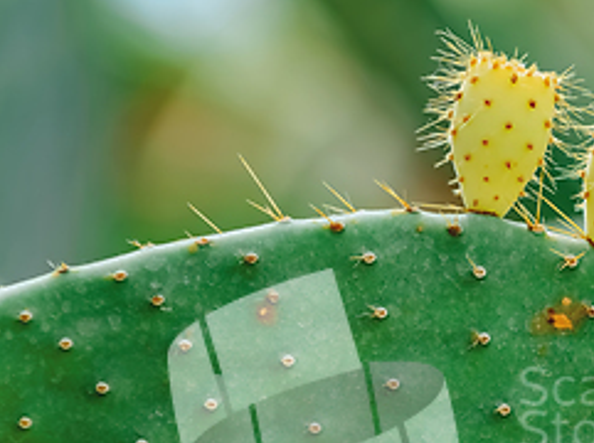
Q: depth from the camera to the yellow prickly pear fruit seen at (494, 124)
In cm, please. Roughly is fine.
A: 37
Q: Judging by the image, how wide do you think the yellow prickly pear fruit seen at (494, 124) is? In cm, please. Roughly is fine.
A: 4
